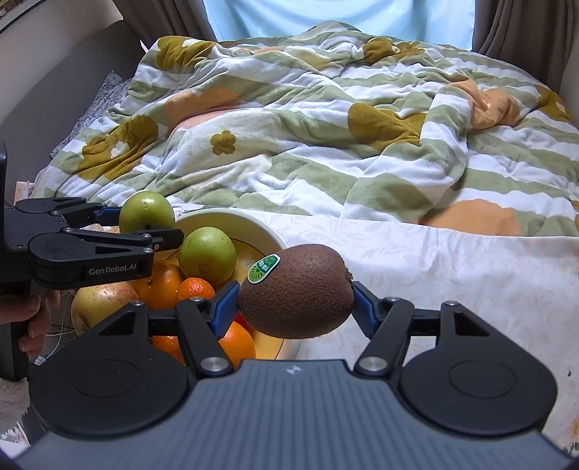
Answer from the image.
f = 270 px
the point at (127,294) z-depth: 0.179 m
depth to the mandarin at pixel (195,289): 0.193 m
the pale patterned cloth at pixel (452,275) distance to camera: 0.205 m
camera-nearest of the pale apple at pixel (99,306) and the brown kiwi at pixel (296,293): the brown kiwi
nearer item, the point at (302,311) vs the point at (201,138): the point at (302,311)
